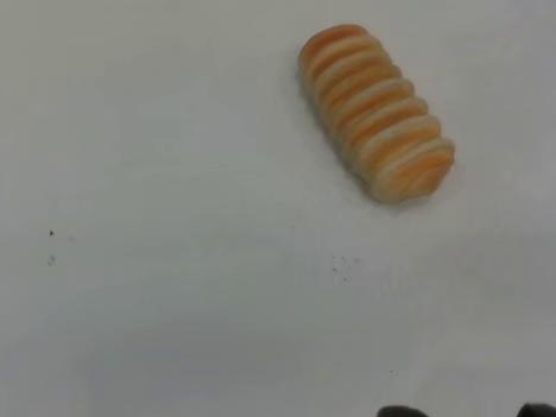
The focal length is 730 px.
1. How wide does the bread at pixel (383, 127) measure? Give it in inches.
2.5 inches
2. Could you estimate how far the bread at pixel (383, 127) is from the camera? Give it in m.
0.479 metres
